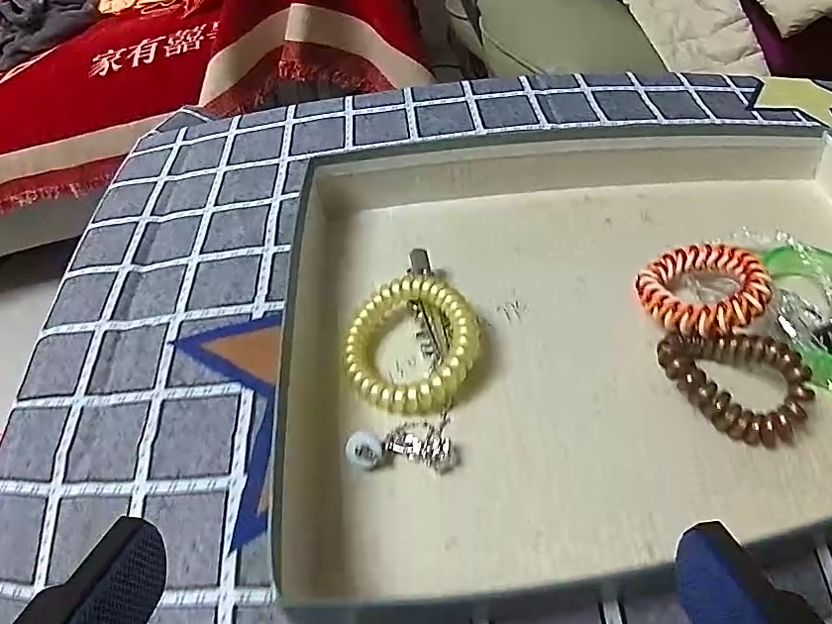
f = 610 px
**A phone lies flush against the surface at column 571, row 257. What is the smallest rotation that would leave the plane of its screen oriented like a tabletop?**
2 deg

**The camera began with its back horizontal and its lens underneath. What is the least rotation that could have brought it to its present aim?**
44 deg

